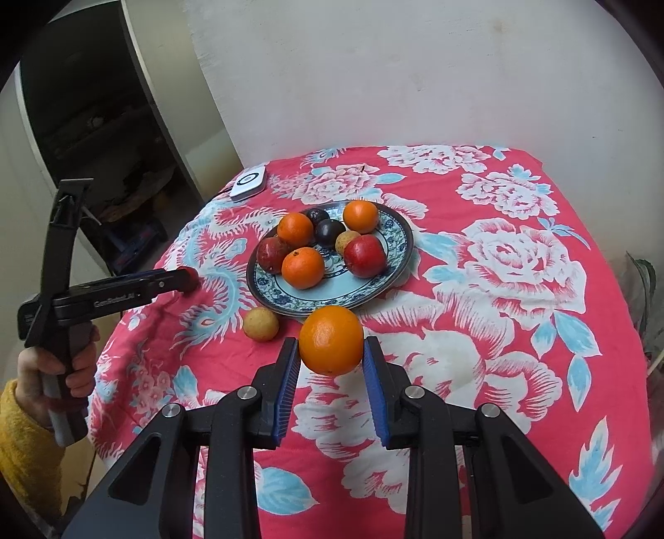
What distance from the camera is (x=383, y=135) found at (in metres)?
0.377

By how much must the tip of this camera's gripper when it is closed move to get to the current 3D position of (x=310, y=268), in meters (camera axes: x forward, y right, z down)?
(0.060, -0.018, -0.044)

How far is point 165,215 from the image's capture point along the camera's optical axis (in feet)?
6.422

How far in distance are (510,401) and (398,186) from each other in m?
0.256

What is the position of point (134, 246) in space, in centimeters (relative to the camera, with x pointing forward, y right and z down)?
(140.8, -141.5, -22.9)

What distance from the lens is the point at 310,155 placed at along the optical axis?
0.430 metres

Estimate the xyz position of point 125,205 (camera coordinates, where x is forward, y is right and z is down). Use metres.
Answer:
(1.962, -2.194, -0.776)

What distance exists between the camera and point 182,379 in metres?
0.175

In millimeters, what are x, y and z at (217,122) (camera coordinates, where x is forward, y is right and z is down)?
(1298, -744, -1010)

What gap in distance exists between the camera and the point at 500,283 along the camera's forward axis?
162 millimetres

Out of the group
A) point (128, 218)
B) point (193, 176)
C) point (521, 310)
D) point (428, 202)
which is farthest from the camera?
point (128, 218)

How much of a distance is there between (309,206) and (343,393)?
231mm

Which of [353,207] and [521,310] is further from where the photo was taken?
[353,207]

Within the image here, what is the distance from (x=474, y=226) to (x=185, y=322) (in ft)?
0.970

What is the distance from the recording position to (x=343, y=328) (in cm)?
11.3

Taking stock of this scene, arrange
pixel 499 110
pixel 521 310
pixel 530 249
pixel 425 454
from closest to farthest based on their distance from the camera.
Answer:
pixel 425 454 → pixel 521 310 → pixel 530 249 → pixel 499 110

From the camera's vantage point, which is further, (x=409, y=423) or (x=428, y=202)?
(x=428, y=202)

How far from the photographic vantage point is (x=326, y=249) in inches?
9.12

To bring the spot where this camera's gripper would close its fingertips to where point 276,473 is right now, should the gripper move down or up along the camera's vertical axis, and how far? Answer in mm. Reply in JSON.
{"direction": "down", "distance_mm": 77}

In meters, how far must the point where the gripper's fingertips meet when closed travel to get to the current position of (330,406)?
0.040

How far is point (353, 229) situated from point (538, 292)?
166 millimetres

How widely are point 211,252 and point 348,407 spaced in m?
0.252

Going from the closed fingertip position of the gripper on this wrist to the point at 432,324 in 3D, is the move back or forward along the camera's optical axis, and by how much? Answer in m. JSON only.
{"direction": "forward", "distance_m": 0.028}

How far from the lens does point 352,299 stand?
0.583 feet

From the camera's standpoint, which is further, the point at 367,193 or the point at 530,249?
the point at 367,193

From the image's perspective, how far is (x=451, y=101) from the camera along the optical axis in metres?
0.296

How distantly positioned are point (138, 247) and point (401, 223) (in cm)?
188.0
